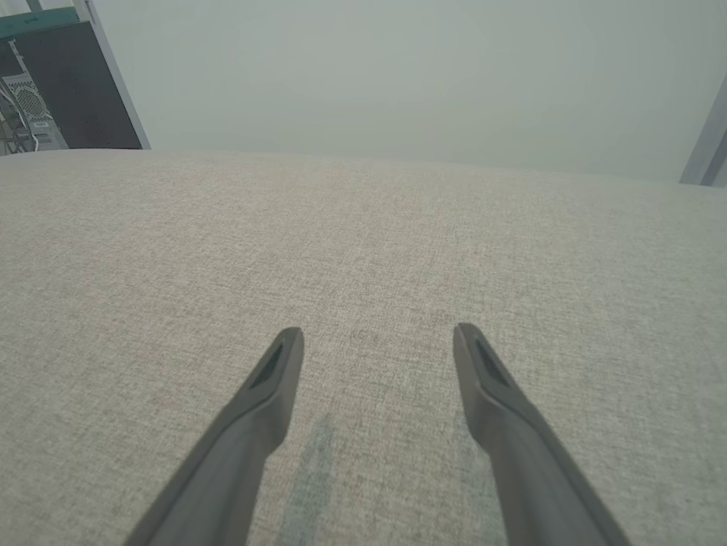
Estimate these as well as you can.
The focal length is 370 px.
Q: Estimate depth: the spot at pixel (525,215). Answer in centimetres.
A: 22.6
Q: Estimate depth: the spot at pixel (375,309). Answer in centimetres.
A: 16.5
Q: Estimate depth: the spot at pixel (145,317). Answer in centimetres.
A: 17.0
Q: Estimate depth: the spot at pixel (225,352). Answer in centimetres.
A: 15.2
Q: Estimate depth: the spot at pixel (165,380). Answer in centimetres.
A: 14.3
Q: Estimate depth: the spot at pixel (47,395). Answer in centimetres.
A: 14.2
